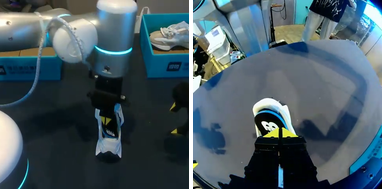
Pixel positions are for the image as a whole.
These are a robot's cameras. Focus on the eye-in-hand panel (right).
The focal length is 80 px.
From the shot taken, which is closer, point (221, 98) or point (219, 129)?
point (219, 129)

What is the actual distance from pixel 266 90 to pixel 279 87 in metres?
0.044

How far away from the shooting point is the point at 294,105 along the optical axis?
25.8 centimetres

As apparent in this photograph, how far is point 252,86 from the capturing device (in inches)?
10.74

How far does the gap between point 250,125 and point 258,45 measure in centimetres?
59.8

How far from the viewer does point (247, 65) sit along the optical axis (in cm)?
30.1

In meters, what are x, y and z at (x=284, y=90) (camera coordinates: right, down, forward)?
(-0.008, -0.012, 0.272)

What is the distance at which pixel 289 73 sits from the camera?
0.293m

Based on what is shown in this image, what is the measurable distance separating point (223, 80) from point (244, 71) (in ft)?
0.368

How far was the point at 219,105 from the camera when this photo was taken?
244 millimetres

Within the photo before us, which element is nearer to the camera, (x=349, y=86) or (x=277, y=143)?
(x=277, y=143)

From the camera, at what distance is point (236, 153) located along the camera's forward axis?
0.193 m

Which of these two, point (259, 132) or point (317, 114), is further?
point (317, 114)

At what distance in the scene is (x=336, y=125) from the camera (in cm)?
24.0

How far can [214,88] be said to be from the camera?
26.3 centimetres

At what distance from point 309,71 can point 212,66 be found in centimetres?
204.3

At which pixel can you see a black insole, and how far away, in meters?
(270,122), 0.139 meters

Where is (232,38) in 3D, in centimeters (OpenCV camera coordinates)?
(-41.9, -44.3, 43.2)
